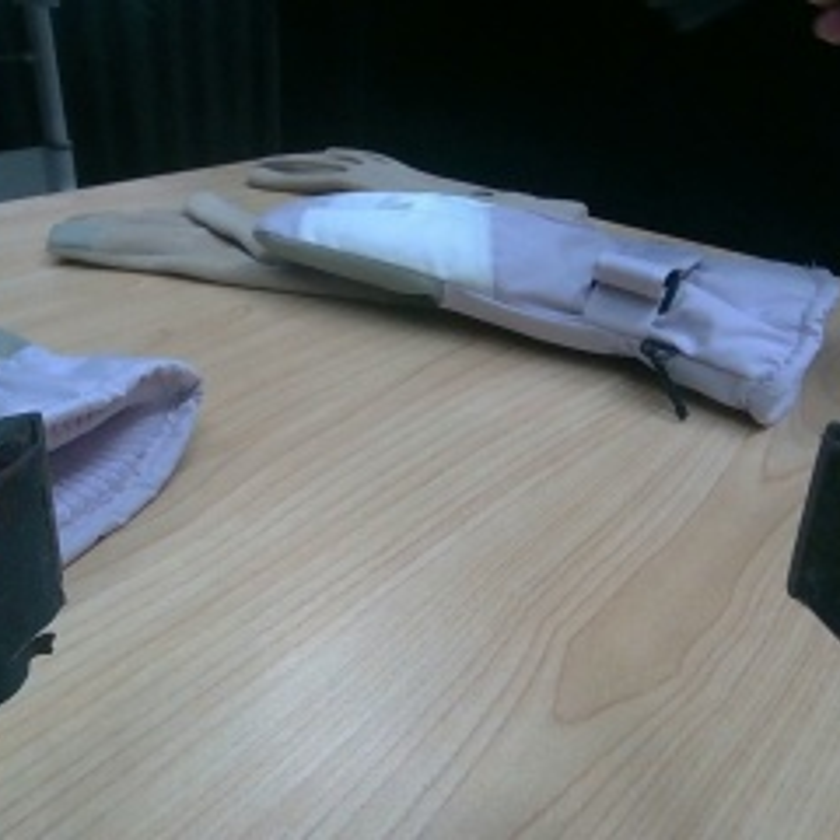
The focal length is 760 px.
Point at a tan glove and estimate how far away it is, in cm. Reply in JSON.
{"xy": [341, 169], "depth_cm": 55.2}
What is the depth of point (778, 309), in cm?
26.7
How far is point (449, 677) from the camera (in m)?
0.167
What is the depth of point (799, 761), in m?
0.151
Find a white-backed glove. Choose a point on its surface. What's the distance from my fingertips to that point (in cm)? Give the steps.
Where the fingertips would meet: pixel (422, 464), depth: about 11.2 cm
White-backed glove: pixel (715, 316), depth: about 26.7 cm
Ahead = object depth - fingertip depth = 26.7 - 11.2 = 15.5 cm
Right of the fingertips: about 11.9 cm
Down from the fingertips: about -4.3 cm
Total distance = sqrt(ahead^2 + right^2 + down^2) = sqrt(15.5^2 + 11.9^2 + (-4.3)^2) = 20.0 cm
